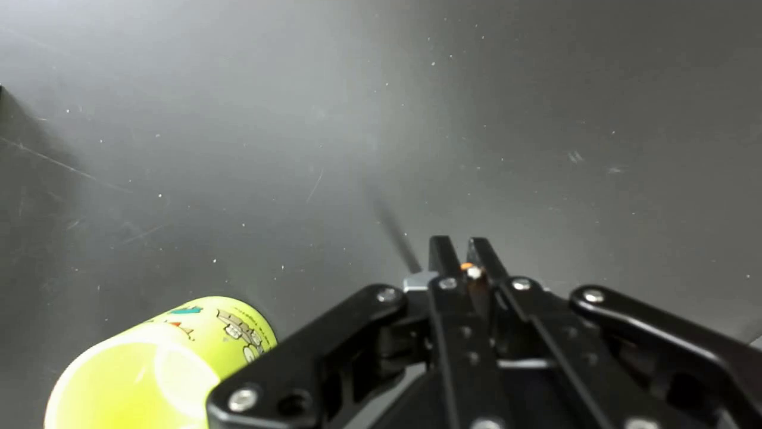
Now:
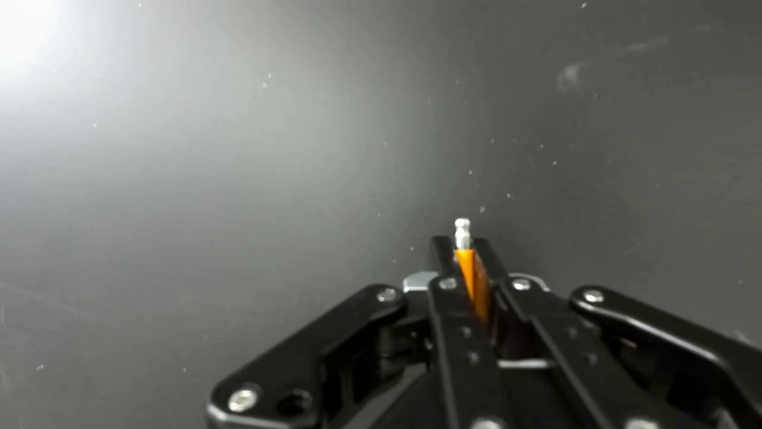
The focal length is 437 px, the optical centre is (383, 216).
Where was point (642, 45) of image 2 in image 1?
out of view
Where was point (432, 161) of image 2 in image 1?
[405, 29]
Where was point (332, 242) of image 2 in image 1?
[338, 75]
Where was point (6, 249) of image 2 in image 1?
[134, 61]
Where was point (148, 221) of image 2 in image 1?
[223, 51]
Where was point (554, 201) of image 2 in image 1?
[479, 62]
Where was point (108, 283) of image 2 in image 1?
[198, 88]
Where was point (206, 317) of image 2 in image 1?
[258, 114]
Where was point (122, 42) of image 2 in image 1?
out of view
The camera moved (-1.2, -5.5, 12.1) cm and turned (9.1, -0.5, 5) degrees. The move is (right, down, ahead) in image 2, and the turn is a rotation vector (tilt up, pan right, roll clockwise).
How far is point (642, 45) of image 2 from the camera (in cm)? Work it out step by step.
Match in image 1: out of view, so can't triangulate
Depth by eye ≈ 19.4 cm
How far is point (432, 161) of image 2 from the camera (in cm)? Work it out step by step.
Match in image 1: (405, 29)
Lens distortion: small
Corrected for the turn = (405, 29) rotated by (-9.1, 0.5, -5) degrees = (395, 105)
Parallax in y = 105 − 161 = -56 px
Pixels from centre = 105 − 216 = -111 px
Depth = (focal length × move down − pixels from centre × move ahead) / parallax = (437 × (-5.5) − (-111) × 12.1) / (-56) = (-2403.5 − (-1343.1)) / (-56) = -1060.4 / (-56) = 18.9 cm
